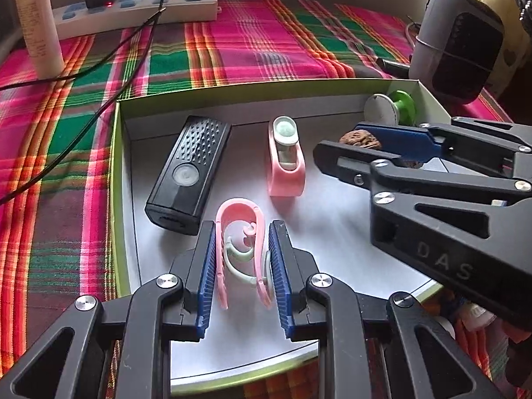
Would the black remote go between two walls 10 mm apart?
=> no
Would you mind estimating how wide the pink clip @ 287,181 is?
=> 18 mm
